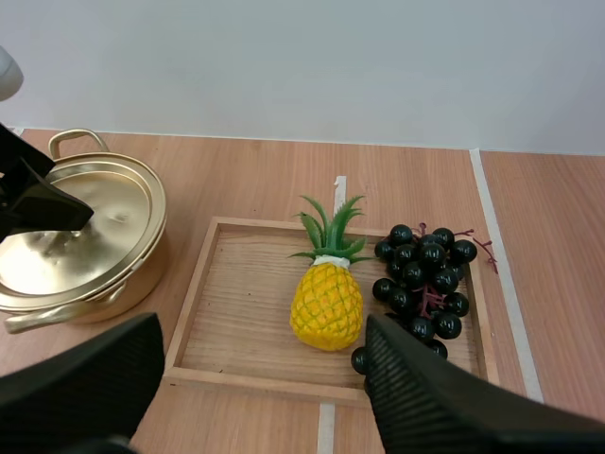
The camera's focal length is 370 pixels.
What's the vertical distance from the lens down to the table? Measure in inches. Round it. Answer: The camera is at 13 in.
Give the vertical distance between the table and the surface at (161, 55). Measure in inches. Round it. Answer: Its height is 4 in.
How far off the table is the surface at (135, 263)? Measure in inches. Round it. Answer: It's 3 in up.
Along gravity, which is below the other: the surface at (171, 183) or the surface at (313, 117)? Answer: It's the surface at (171, 183).
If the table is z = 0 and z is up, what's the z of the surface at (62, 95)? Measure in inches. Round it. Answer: It's 2 in up.
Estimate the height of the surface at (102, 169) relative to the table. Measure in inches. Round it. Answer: Its height is 3 in.
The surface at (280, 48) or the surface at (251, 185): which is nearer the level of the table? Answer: The surface at (251, 185) is lower.
